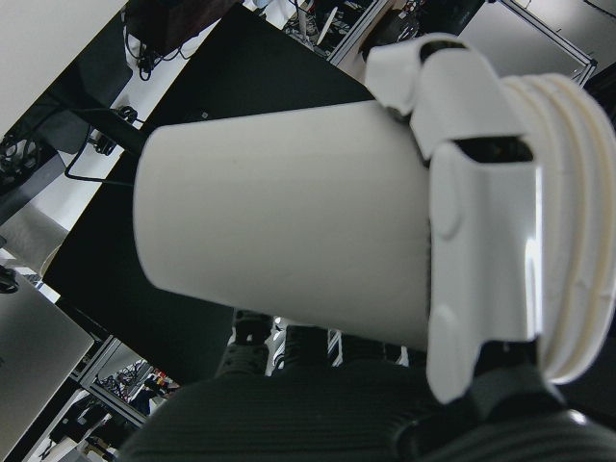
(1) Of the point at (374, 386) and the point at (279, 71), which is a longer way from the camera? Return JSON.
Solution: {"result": "point at (279, 71)"}
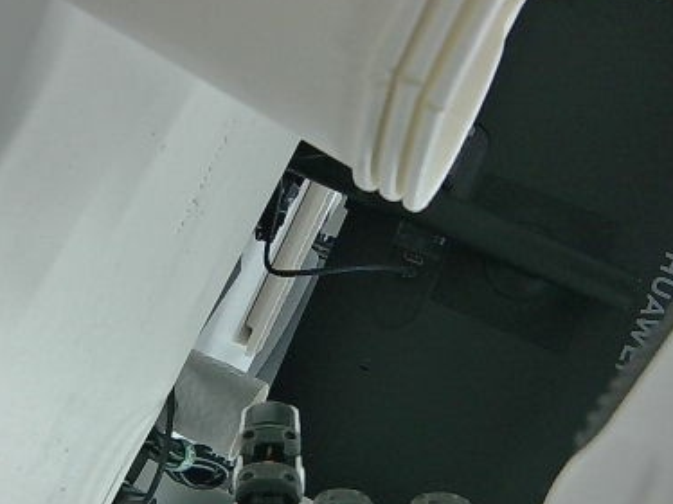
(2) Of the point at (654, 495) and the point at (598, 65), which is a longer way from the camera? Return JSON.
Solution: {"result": "point at (598, 65)"}
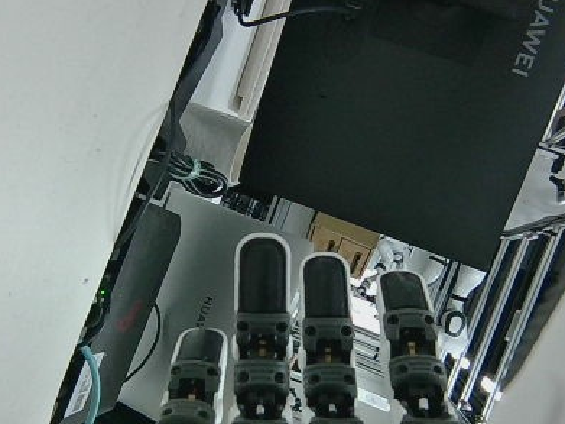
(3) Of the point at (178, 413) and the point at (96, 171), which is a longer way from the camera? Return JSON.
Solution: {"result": "point at (96, 171)"}
